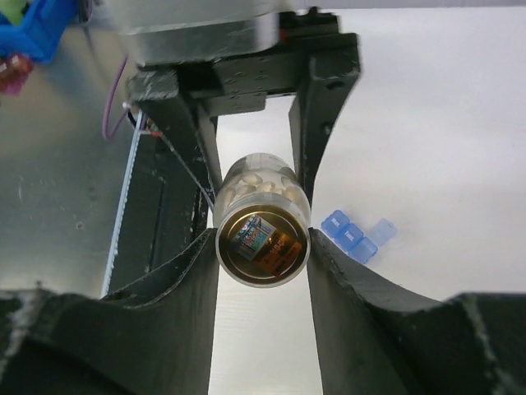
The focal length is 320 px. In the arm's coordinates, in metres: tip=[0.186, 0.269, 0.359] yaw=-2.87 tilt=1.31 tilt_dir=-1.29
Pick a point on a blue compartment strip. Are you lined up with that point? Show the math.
Blue compartment strip: pixel (352, 234)
Where the gripper would land, going straight down: (263, 232)
Gap right in the picture ≈ 0.120 m
Gap up in the picture ≈ 0.098 m
Picture right, in the arm's axes = (cos(yaw), sin(yaw)) = (cos(-2.87), sin(-2.87)) = (-0.963, -0.268)
Picture up, in the arm's axes = (-sin(yaw), cos(yaw)) = (0.268, -0.963)
Move = gap right · picture right + gap up · picture up = 0.120 · (-0.963, -0.268) + 0.098 · (0.268, -0.963) = (-0.089, -0.127) m
New position = tip + move = (0.186, 0.269) + (-0.089, -0.127) = (0.097, 0.142) m
Length of the move = √((-0.089)² + (-0.127)²) = 0.155 m
Lined up (within 0.02 m)? 0.155 ≥ 0.02, so no
